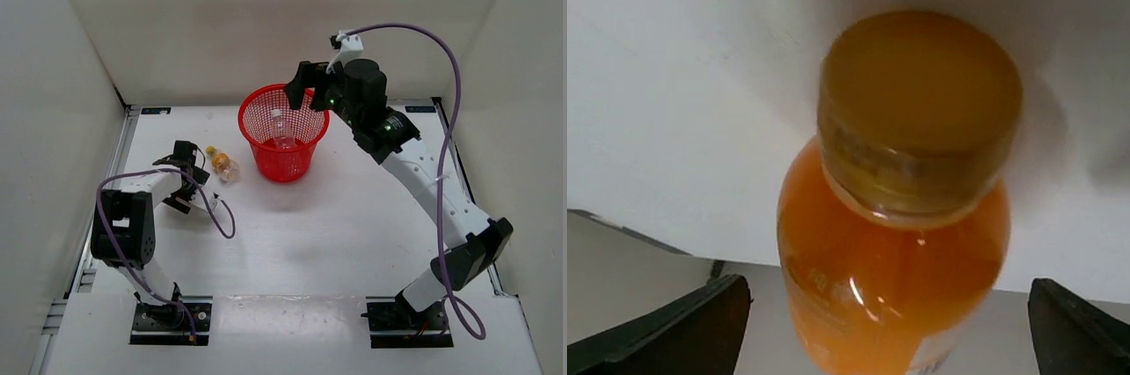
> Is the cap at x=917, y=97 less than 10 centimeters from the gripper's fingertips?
yes
